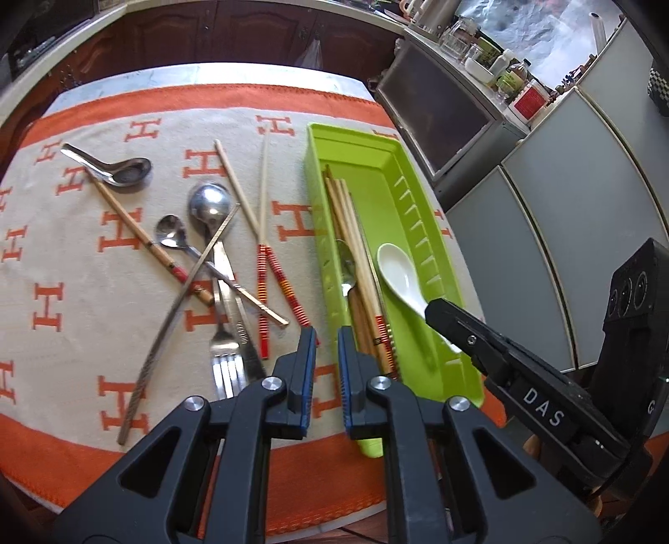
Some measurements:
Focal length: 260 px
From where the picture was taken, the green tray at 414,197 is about 26.1cm away.
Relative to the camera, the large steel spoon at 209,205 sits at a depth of 20.4cm.
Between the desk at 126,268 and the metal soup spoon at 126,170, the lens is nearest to the desk.
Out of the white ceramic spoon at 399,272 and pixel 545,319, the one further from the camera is pixel 545,319.
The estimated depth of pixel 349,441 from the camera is 16.8cm.
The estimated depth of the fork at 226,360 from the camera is 16.7cm.
